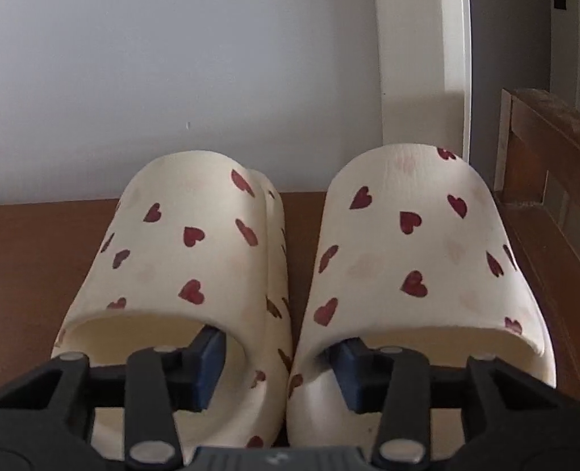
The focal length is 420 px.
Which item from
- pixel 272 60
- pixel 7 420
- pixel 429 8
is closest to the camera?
pixel 7 420

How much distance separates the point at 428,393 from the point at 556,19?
48.70 inches

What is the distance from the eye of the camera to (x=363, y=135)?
0.34 metres

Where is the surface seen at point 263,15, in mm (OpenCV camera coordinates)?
(-21, -176, 304)

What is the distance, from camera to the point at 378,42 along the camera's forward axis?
0.985 feet

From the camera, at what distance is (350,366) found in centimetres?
9.5

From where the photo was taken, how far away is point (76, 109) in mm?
368

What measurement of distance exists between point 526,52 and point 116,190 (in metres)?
1.11

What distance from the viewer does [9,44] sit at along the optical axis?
0.34 metres

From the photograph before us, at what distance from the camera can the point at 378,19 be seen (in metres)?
0.28

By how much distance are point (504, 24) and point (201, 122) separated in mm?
998

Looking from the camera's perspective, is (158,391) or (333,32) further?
(333,32)

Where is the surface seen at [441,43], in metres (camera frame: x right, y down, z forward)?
(0.110, -0.139, 0.270)

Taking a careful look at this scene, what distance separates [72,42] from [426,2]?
31.5 cm

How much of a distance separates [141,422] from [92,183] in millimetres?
399

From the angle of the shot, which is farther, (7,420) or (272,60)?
(272,60)

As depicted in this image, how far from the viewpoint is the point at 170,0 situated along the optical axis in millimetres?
305

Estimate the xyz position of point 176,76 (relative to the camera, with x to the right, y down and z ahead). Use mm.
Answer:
(-98, -138, 340)

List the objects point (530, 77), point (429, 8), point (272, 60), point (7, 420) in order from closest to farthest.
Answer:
point (7, 420), point (429, 8), point (272, 60), point (530, 77)

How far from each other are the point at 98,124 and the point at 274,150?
0.18m

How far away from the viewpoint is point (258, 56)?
1.057 feet

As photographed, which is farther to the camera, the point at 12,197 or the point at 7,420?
the point at 12,197

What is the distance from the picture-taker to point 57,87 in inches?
14.10
